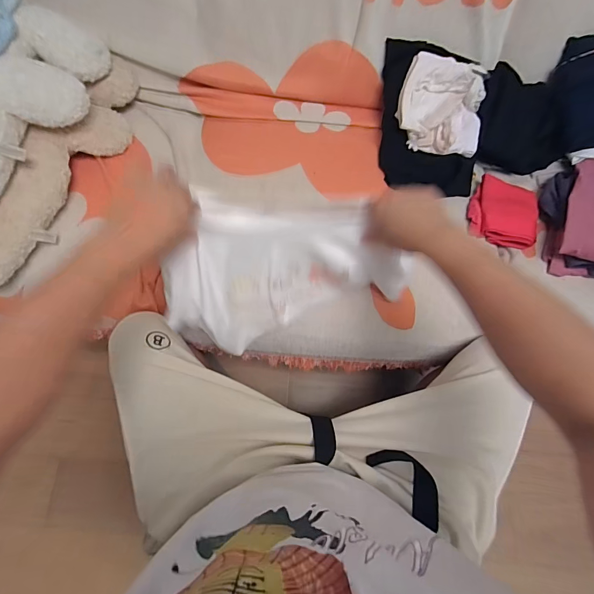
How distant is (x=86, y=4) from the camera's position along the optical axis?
0.696 m

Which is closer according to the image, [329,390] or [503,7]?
[503,7]

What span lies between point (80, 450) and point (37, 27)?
1.010 m

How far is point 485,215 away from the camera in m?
0.670

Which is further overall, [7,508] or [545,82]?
[7,508]

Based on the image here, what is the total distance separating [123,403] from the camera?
53.2 centimetres

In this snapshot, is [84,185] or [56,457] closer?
[84,185]

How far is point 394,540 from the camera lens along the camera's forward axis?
1.058 ft

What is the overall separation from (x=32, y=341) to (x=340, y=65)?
76.0cm

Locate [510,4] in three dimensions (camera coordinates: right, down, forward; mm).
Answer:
(427, -586, 708)

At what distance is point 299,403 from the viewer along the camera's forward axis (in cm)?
106.0

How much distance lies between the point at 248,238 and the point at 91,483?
965mm

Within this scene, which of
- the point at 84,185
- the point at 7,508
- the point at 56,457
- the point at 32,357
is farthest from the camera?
the point at 56,457

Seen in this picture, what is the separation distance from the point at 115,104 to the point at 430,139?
645mm

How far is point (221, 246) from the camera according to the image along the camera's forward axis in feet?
1.600

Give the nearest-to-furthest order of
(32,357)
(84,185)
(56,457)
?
1. (32,357)
2. (84,185)
3. (56,457)

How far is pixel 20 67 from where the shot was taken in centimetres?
58.2

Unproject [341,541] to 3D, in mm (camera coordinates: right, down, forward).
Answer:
(38, 209, 303)

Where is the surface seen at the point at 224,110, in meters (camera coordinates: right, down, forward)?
(-0.164, -0.422, 0.800)

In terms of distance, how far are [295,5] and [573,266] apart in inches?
28.08

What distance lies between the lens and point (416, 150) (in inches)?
26.80

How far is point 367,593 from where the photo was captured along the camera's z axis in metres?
0.240

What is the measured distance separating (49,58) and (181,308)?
1.775 ft
